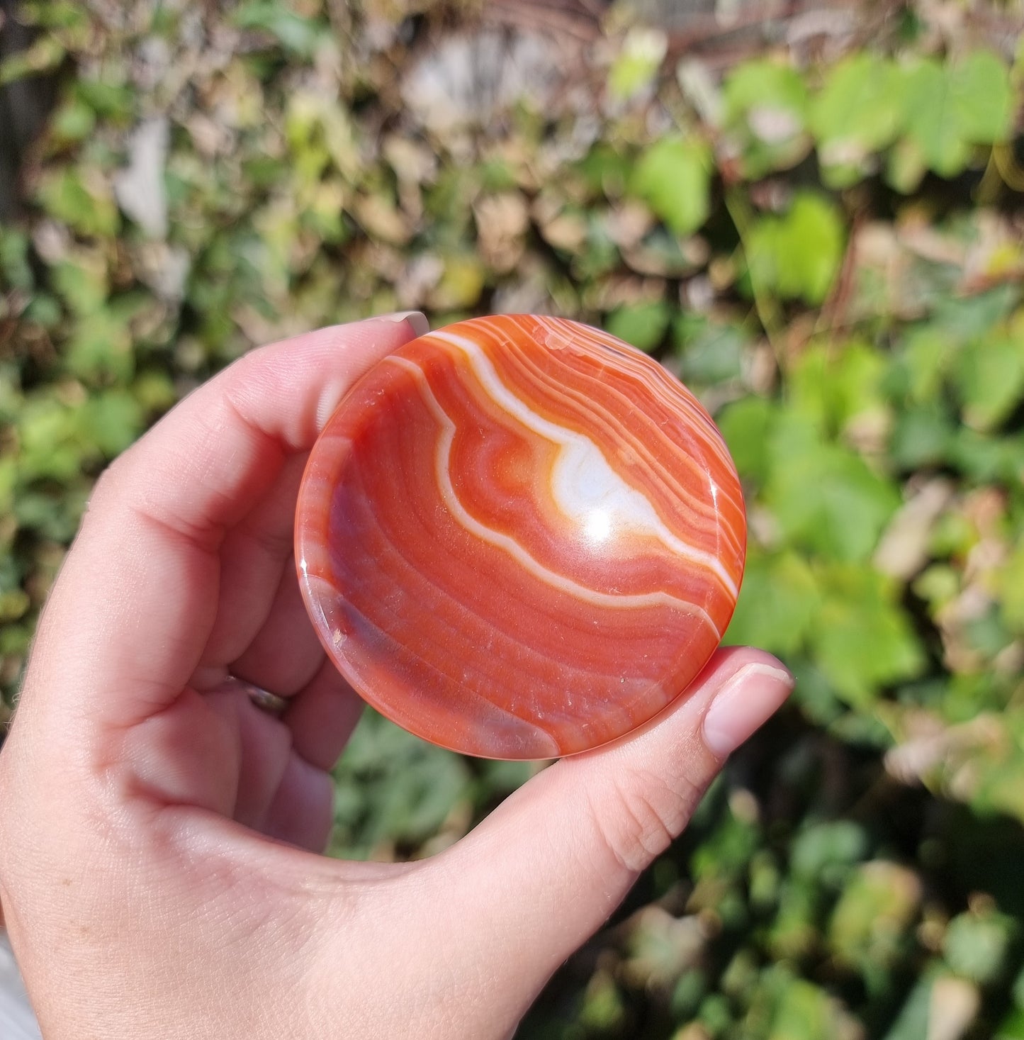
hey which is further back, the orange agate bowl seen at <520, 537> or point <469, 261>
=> point <469, 261>
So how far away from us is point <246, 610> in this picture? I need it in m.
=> about 0.240 m
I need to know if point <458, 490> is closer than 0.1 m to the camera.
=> nope
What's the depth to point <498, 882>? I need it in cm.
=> about 17.7 cm
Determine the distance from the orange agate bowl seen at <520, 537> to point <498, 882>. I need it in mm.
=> about 47 mm
